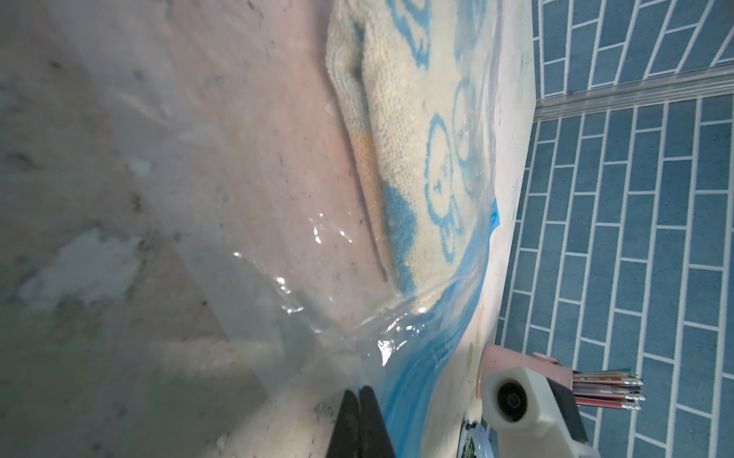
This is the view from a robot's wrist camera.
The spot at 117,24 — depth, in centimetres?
5.5
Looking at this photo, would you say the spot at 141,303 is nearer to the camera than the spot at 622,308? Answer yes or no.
Yes
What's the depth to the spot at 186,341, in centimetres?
7.2
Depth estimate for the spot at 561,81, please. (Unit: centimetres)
54.5
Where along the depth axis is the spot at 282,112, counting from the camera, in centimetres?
8.5
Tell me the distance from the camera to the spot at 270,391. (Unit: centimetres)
9.6
